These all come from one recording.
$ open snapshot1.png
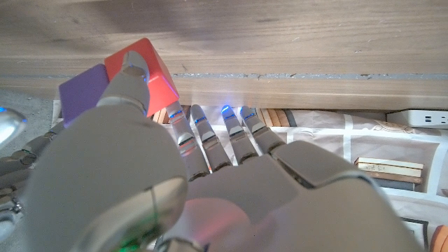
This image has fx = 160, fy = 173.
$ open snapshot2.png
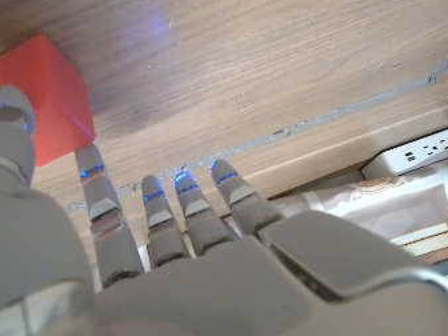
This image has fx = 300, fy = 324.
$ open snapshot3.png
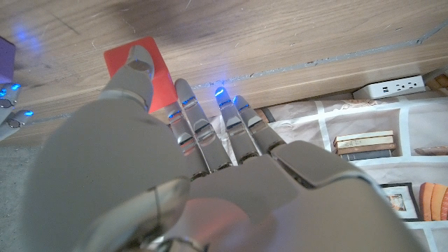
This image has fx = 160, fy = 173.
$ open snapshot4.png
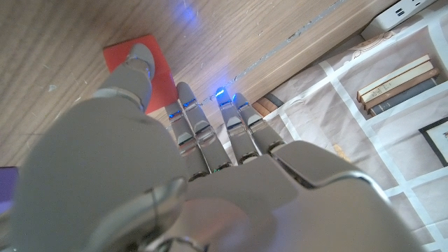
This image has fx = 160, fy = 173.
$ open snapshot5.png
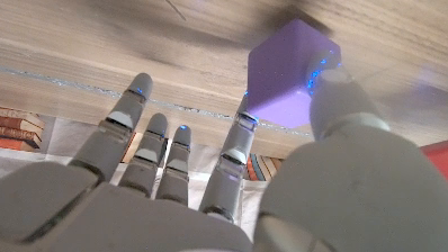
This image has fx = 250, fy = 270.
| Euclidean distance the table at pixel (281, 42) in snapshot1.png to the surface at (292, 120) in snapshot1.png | 13.7 inches |
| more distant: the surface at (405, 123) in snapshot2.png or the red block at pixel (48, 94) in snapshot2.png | The surface at (405, 123) in snapshot2.png |
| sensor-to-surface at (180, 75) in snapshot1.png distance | 12.5 inches |
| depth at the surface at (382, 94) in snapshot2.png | 14.6 inches |
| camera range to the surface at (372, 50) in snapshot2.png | 11.3 inches |
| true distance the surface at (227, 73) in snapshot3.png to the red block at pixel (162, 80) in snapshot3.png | 7.4 inches |
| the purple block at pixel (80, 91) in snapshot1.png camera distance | 4.6 inches |
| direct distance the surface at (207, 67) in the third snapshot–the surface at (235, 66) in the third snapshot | 1.9 inches |
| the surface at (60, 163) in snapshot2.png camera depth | 9.0 inches |
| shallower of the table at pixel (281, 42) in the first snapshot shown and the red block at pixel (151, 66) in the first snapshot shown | The red block |
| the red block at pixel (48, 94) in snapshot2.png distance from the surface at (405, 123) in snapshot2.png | 19.8 inches |
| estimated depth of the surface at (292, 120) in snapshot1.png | 19.5 inches |
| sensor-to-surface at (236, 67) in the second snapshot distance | 8.9 inches |
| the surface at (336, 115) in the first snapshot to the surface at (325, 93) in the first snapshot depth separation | 4.5 inches |
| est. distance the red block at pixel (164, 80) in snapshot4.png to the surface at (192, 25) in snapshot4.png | 2.3 inches |
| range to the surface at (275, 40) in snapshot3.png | 8.7 inches |
